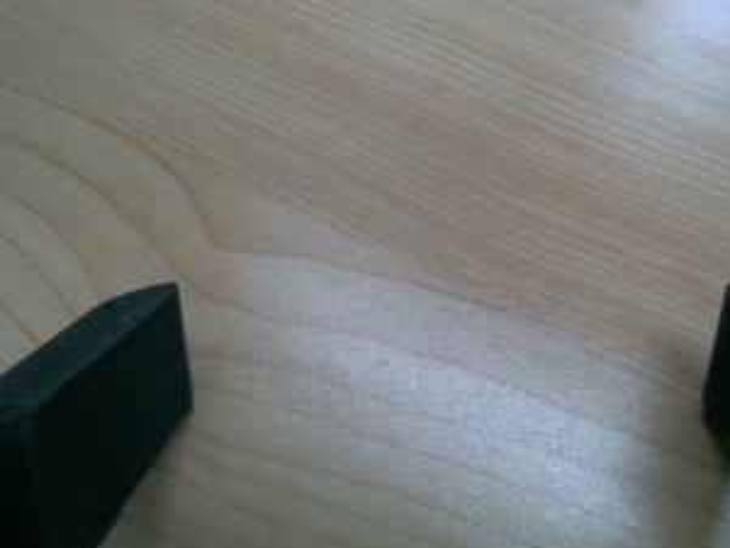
how far the spot at [478, 390] from the spot at [667, 366]
[metres] Round it. Reply in plain English.
approx 0.04 m
Find the distance between the spot at [667, 366] and the camera. [metres] Round it. Reply in plain English.
It's roughly 0.10 m from the lens.
What's the camera depth reading for the spot at [259, 103], in metres? Round it. Reply in plain English.
Maybe 0.13 m.
How far off is the spot at [604, 427] from whoever took this picture, in metres? Round it. Reply in plain English.
It's roughly 0.09 m from the lens.
Check the photo: how much farther is the spot at [524, 81] than the spot at [478, 390], in metres? Round it. Reply in plain English.
0.03 m behind.
Which is closer to the camera if you compare the spot at [646, 388] and the spot at [363, 200]? Reply in plain English.
It's the spot at [646, 388].
What's the 3D distance the spot at [524, 81] to the spot at [646, 388], in metres? Round it. Reply in plain English.
About 0.08 m.
So how far is the spot at [363, 200] from the spot at [604, 427], in metres? Round it. Reply in plain English.
About 0.07 m.
